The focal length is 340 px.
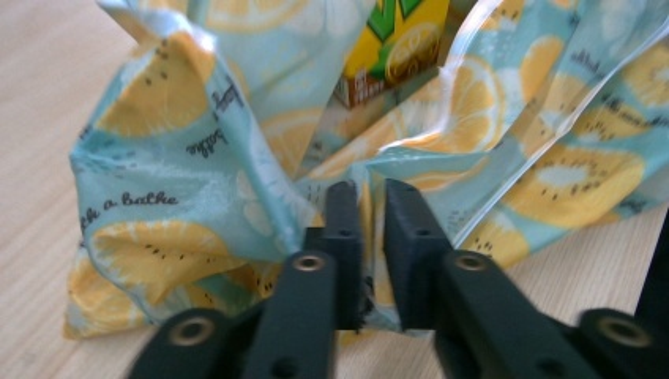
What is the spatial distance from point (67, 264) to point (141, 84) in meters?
0.14

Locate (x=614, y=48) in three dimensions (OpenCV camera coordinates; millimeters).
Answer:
(113, -57, 137)

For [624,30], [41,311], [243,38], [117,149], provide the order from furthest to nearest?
[41,311] → [624,30] → [243,38] → [117,149]

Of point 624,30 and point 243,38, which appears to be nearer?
point 243,38

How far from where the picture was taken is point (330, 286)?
0.210 feet

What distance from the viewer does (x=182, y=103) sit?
0.08 meters

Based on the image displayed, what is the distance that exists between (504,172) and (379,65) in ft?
0.30

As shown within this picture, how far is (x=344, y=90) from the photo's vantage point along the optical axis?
0.18 m

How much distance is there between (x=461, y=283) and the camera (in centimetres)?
6.3

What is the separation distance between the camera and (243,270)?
12.2 cm

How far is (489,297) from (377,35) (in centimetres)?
13.7

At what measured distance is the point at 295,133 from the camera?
0.412ft

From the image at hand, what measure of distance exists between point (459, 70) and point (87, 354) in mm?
188

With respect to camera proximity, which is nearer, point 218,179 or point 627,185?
point 218,179

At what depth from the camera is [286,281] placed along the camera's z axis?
6.6 centimetres

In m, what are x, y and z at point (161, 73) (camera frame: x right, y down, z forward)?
(-0.040, -0.027, 0.079)

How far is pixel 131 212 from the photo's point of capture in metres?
0.09

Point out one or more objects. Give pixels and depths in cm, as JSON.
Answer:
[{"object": "bag", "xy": [237, 182], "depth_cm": 9.1}, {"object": "yellow carton", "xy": [395, 48], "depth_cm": 17.1}]
